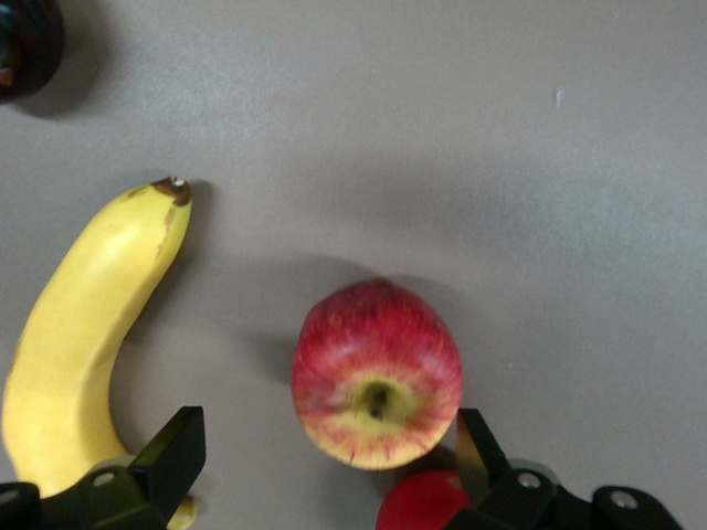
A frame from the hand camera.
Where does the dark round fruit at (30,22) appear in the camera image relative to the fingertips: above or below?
In the camera image, the dark round fruit at (30,22) is above the fingertips.
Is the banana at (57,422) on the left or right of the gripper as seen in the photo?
Left for the banana at (57,422).
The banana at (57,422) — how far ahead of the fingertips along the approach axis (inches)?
Something like 1 inch.
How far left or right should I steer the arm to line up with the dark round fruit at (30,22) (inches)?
Best guess: 4 inches left.
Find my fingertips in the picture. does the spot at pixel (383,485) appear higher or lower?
The spot at pixel (383,485) is lower in the picture.
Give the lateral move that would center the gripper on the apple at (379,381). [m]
Estimate: 0.02 meters right.
